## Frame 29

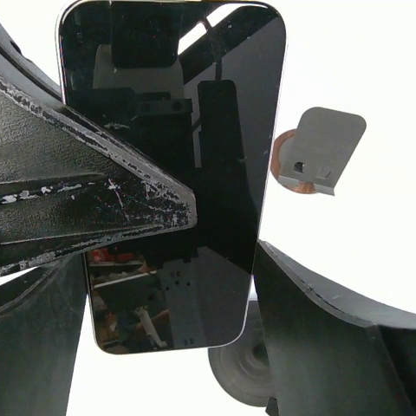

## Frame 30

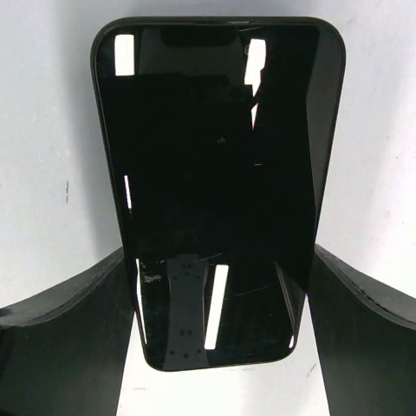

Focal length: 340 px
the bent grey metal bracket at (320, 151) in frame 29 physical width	6.7 centimetres.
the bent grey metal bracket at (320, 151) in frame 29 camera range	38.5 centimetres.
